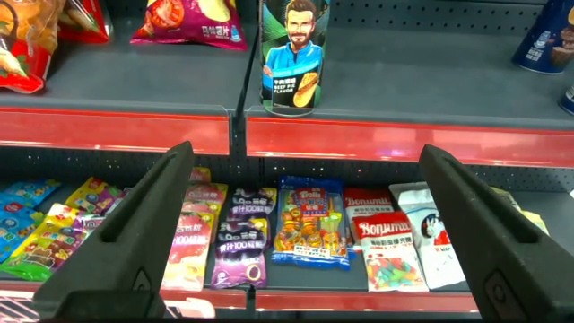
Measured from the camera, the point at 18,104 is 31cm away.
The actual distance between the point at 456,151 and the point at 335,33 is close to 31cm.
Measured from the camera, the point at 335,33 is 50cm away.
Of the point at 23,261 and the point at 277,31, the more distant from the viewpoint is the point at 23,261.
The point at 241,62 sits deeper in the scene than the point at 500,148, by 10cm.
